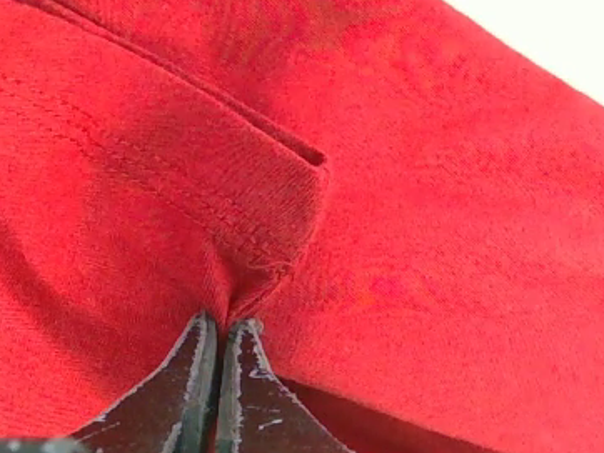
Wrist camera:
lens-to-surface at [463, 134] distance (mm): 172
the surface at [397, 134] depth (from camera) (mm): 169
the surface at [401, 160] depth value (mm): 169
true distance the surface at [463, 134] to the surface at [29, 119] (mm): 106
distance between the surface at [361, 363] and the surface at [401, 160] (mm): 53
closer to camera (the surface at [361, 363] vs the surface at [29, 119]): surface at [29, 119]
nearer item, the surface at [546, 150] vs the surface at [65, 25]: surface at [65, 25]
